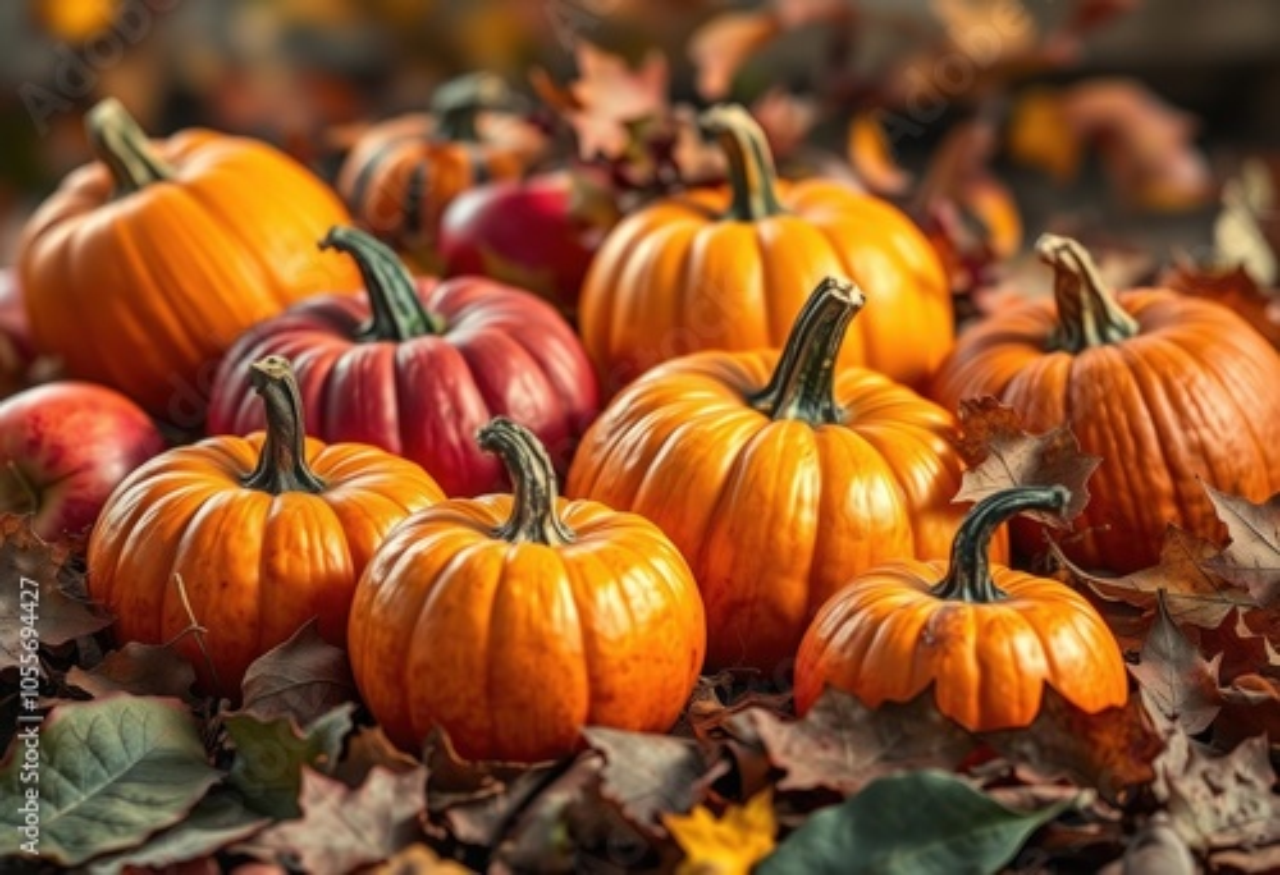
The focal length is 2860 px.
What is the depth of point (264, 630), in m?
0.762
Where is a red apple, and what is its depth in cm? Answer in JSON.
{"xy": [528, 234], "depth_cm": 100.0}
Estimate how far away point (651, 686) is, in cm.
73.1
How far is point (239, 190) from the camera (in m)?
0.952
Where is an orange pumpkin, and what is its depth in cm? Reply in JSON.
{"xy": [774, 474], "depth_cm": 78.2}
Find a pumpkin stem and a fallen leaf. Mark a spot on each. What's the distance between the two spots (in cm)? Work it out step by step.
Pumpkin stem: at (812, 356), depth ~ 79.6 cm
Fallen leaf: at (856, 740), depth ~ 70.6 cm
Gap in the image plane ~ 9.8 cm
Depth gap = 79.6 - 70.6 = 9.0 cm
Distance = sqrt(gap in the image plane**2 + depth gap**2) = sqrt(9.8**2 + 9.0**2) = 13.3 cm
